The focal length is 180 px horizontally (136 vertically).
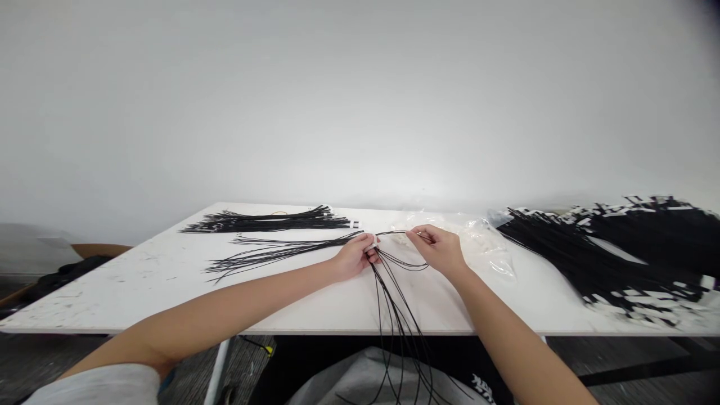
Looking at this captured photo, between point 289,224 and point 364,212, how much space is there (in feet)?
0.714

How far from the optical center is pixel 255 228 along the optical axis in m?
0.448

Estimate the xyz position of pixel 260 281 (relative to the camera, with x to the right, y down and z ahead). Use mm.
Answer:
(-156, 157, 258)

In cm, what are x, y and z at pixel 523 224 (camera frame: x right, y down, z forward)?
(45.4, 9.0, 51.2)

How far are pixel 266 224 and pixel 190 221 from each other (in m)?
0.199

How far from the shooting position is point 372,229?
46.3 cm

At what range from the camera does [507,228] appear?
511 millimetres

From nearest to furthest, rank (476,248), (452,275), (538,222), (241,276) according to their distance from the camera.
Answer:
(452,275), (241,276), (476,248), (538,222)

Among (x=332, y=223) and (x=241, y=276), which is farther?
(x=332, y=223)

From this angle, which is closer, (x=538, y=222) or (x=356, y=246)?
(x=356, y=246)

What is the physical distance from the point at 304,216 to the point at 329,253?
0.180 m

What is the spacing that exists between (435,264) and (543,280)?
9.48 inches

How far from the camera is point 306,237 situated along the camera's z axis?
424mm

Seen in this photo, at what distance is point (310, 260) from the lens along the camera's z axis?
14.10 inches

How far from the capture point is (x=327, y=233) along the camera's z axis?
441 mm

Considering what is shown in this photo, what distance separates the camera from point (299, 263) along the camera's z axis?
1.146 feet

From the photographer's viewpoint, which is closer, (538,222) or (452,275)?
(452,275)

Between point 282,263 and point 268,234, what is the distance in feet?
0.403

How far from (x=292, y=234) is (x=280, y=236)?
0.026 meters

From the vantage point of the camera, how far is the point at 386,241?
44.1 centimetres

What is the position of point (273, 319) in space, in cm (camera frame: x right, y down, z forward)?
(-13.1, 22.2, 24.7)

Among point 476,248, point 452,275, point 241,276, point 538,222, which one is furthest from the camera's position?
point 538,222

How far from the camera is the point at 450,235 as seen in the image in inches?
11.44
